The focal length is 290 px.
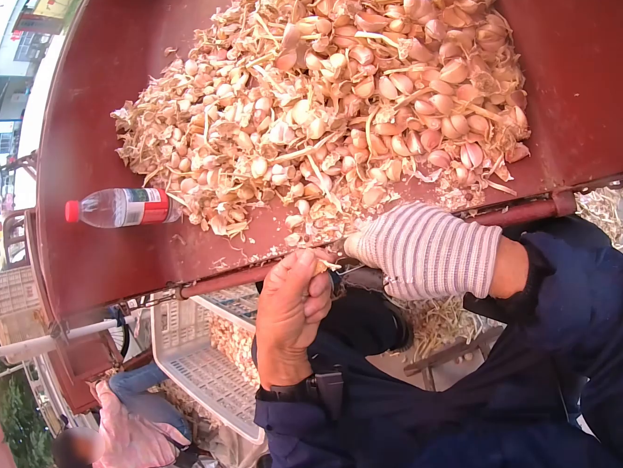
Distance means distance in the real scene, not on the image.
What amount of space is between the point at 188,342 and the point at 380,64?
1.09 metres

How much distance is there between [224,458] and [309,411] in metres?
1.29

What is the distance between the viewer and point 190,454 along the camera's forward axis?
0.96 meters

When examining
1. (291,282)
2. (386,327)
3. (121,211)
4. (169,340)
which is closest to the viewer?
(291,282)

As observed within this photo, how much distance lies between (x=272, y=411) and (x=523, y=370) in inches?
11.32

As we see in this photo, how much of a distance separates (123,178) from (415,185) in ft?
1.67

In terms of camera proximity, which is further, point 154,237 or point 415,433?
point 154,237

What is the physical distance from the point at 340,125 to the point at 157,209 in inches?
13.31

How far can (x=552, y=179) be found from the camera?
0.22 metres

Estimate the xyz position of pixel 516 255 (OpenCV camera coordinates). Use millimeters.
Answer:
(155, 13, 178)

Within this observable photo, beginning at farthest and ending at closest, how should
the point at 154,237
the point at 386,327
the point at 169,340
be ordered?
the point at 169,340, the point at 386,327, the point at 154,237

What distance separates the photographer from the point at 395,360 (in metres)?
0.72

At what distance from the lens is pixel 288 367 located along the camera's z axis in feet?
0.91

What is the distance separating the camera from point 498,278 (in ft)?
0.58

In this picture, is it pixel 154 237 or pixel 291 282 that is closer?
pixel 291 282

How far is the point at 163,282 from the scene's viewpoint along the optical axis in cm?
50.2

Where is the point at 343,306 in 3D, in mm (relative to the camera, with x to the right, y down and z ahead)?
(64, 145, 564)

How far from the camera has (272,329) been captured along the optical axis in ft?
0.86

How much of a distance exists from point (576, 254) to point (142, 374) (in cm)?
131.4

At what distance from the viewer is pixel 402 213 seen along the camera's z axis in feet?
0.75

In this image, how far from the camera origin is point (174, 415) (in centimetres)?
100.4

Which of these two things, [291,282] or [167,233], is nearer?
[291,282]

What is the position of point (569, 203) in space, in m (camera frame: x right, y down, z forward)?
(0.255, -0.038, 0.201)
